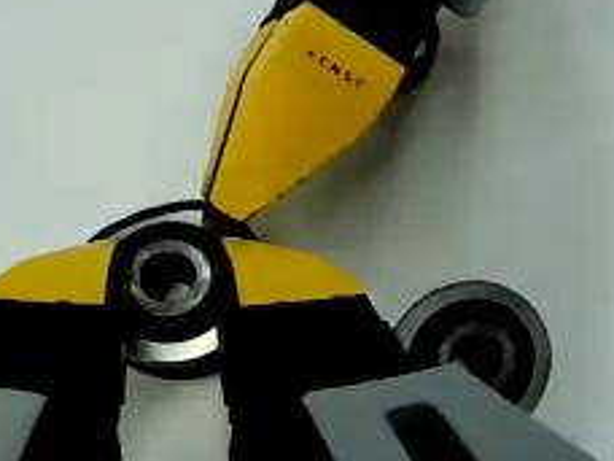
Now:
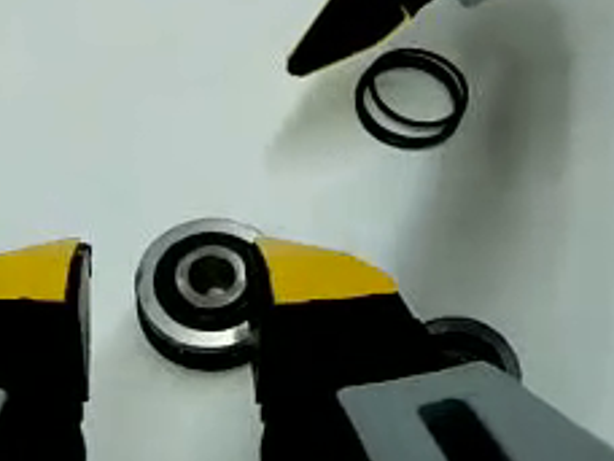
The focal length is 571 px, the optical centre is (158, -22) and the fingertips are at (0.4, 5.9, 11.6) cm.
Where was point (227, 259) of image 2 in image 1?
[186, 256]
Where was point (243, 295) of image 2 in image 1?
[206, 297]
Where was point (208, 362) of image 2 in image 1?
[172, 373]
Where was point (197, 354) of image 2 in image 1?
[158, 367]
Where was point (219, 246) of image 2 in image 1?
[176, 240]
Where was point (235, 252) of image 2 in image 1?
[196, 247]
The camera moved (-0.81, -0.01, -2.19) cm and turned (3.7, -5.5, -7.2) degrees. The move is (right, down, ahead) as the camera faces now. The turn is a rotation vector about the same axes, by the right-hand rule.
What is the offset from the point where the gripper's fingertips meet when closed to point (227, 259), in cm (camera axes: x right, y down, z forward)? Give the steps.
Same point in image 1: (186, 256)
Lens distortion: large, but it has little effect on this depth
Without the rotation = (186, 256) rotated by (-3.7, 5.5, 7.2) degrees = (204, 310)
Shift in y = 310 - 259 = 51 px
Pixels from centre = 310 - (-22) = 332 px
Depth = (focal length * move down - pixels from centre * move ahead) / shift = (571 * (-0.01) - 332 * (-2.19)) / 51 = (-5.71 - (-727.08)) / 51 = 721.37 / 51 = 14.1 cm
Right of the camera: about 1.9 cm
Down from the camera: about 7.6 cm
From the fingertips = (right, down, depth) - fingertips = (1.9, 7.6, 14.1) - (0.4, 5.9, 11.6) = (1.5, 1.7, 2.5) cm
Is that point where the fingertips would close? no
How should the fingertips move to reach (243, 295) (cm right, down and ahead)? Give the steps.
Same point in image 1: (206, 297)
Lens distortion: large, but it has little effect on this depth
Without the rotation = (206, 297) rotated by (-3.7, 5.5, 7.2) degrees = (220, 358)
Shift in y = 358 - 295 = 63 px
Pixels from centre = 358 - (-22) = 380 px
Depth = (focal length * move down - pixels from centre * move ahead) / shift = (571 * (-0.01) - 380 * (-2.19)) / 63 = (-5.71 - (-832.2)) / 63 = 826.49 / 63 = 13.1 cm
Right of the camera: about 2.2 cm
Down from the camera: about 8.2 cm
From the fingertips = (right, down, depth) - fingertips = (2.2, 8.2, 13.1) - (0.4, 5.9, 11.6) = (1.8, 2.3, 1.5) cm
Is that point where the fingertips would close? no
